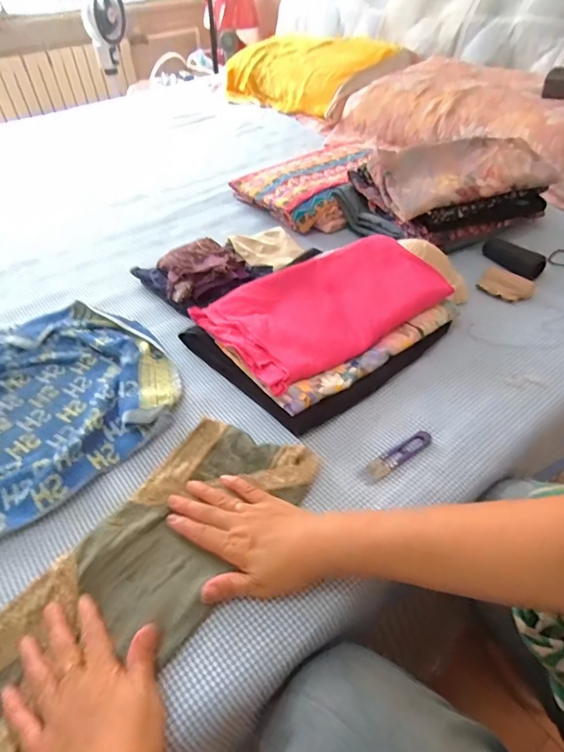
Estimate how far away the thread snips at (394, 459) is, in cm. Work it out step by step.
Edges: (368, 476), (429, 433)
Real span ≈ 8.7 cm
Span in the image = sqrt((429 - 368)^2 + (476 - 433)^2) = 75 px
Focal length ≈ 450 px
Distance = focal length * real span / span in the image = 450 * 8.7 / 75 = 52.2 cm
